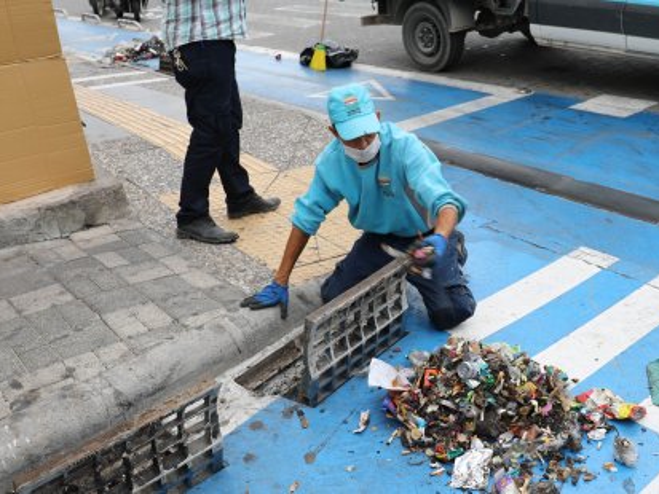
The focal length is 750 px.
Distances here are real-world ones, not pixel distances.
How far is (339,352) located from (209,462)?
2.55 ft

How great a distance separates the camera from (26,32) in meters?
4.33

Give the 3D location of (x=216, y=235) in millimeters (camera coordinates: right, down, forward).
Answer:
(-683, -73, 4627)

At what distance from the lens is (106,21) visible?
53.7 feet

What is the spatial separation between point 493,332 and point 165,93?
6.19m

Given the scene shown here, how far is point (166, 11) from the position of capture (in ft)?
14.1

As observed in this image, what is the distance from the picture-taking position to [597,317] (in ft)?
12.7

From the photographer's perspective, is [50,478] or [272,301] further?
[272,301]

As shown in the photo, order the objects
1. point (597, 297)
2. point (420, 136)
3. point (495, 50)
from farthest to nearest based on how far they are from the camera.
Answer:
point (495, 50) → point (420, 136) → point (597, 297)

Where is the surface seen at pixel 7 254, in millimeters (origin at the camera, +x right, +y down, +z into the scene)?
(-1842, 41, 4477)

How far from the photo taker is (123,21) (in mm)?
15614

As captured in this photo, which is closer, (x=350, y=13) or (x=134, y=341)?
(x=134, y=341)

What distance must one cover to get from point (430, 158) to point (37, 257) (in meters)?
2.38

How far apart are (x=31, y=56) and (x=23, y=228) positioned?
989mm

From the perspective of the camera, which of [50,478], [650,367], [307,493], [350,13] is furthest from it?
[350,13]

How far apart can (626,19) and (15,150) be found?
5.72 meters

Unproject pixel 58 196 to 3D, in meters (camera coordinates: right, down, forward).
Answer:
(-1.63, -0.30, 4.69)

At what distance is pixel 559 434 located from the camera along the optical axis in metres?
2.97

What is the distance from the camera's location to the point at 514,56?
9.99 meters

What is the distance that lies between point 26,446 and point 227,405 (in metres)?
0.82

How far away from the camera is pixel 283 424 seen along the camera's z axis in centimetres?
325

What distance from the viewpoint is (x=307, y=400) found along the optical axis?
3371mm

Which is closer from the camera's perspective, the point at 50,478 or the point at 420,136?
the point at 50,478
